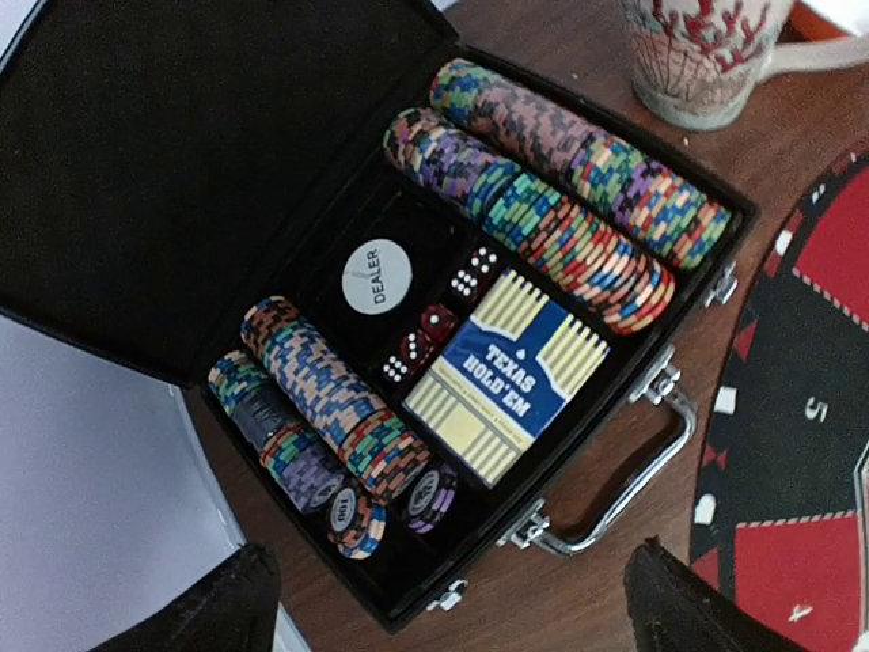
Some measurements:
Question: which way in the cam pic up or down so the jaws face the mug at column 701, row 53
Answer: up

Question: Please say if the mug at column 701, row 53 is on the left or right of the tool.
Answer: right

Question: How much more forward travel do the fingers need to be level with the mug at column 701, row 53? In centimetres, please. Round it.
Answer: 14

